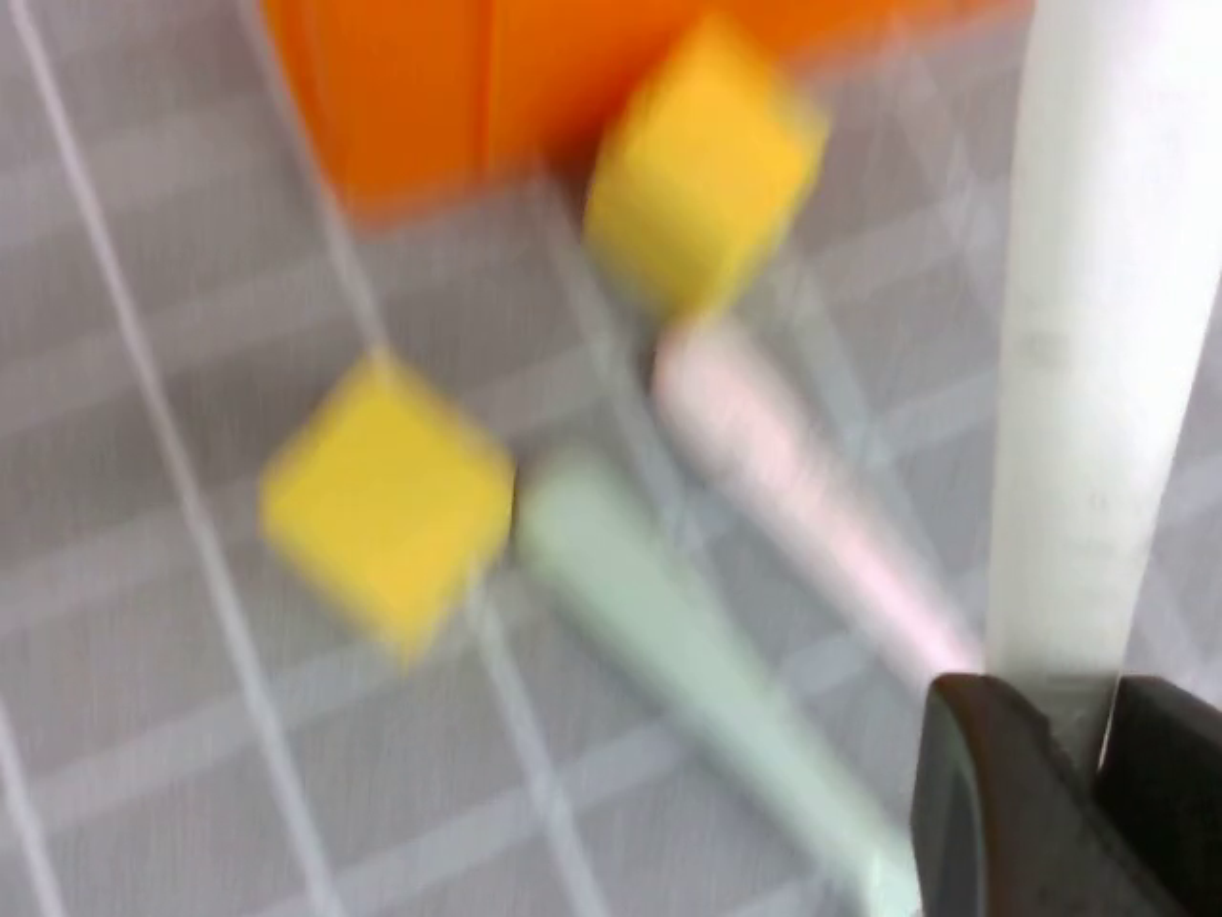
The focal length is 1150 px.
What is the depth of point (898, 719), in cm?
27.3
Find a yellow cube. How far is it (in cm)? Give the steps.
Pixel: (707, 170)
Endpoints: (626, 115), (782, 233)
Size in the image = √((782 − 626)² + (233 − 115)²) = 196 px
Physical size ≈ 4.5 cm
Depth = focal length × physical size ÷ size in the image = 1150 × 4.5 ÷ 196 = 26.4 cm
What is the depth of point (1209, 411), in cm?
30.7
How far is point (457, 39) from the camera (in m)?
0.223
